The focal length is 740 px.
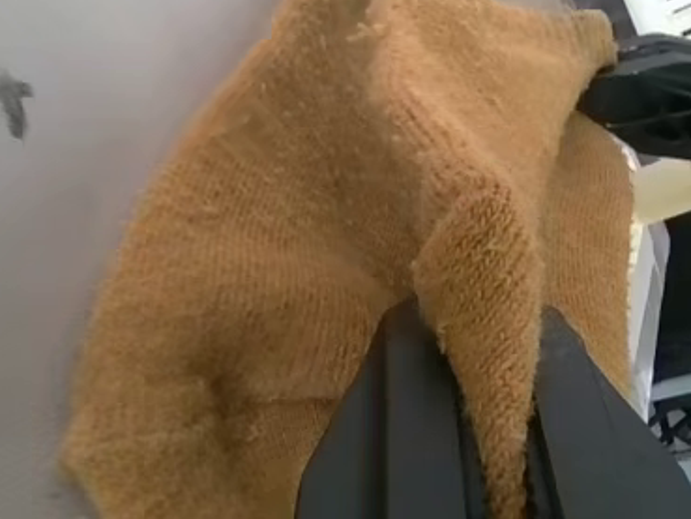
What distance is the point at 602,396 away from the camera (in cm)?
6.7

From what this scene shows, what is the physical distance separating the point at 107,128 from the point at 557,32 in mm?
105

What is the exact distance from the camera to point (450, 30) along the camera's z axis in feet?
0.43

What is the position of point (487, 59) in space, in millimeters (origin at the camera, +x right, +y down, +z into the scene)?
(26, -37, 132)

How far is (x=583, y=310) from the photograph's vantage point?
127 millimetres

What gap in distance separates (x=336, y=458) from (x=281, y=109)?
67mm

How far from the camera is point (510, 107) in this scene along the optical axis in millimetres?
130

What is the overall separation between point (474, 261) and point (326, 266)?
0.125ft

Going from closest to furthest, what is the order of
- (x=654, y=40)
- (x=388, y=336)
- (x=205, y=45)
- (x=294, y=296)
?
1. (x=388, y=336)
2. (x=294, y=296)
3. (x=205, y=45)
4. (x=654, y=40)

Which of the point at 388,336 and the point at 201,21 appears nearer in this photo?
the point at 388,336

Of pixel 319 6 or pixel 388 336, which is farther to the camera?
pixel 319 6

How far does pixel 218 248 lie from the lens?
0.330ft

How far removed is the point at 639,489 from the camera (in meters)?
0.06

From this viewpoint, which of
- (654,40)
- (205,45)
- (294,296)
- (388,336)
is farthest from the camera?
(654,40)

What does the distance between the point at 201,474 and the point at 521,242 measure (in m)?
0.05

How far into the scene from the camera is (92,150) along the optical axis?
0.320 feet

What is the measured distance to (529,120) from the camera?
0.436 feet

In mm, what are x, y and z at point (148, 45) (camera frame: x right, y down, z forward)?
(-30, -33, 114)

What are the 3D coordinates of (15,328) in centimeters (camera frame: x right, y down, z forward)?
(-3.6, 0.8, 8.2)

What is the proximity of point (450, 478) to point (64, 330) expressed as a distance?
0.05 meters

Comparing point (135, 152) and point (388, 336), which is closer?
point (388, 336)

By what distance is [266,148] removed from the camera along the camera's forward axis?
11.2cm
